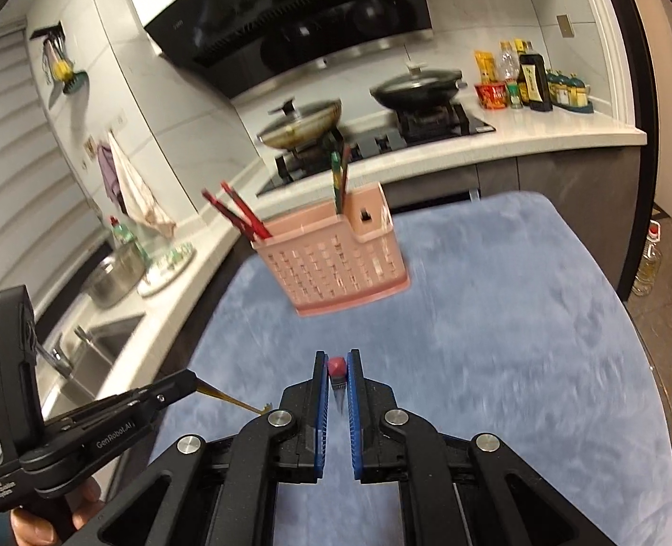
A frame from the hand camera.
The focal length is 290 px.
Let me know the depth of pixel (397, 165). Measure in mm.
686 mm.
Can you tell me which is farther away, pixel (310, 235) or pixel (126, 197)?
Pixel (126, 197).
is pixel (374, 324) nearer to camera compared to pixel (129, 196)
Yes.
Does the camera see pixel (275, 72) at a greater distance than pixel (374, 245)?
Yes.
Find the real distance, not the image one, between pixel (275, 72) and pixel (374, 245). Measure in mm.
1018 mm.
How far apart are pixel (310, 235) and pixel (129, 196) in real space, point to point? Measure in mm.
781 mm.
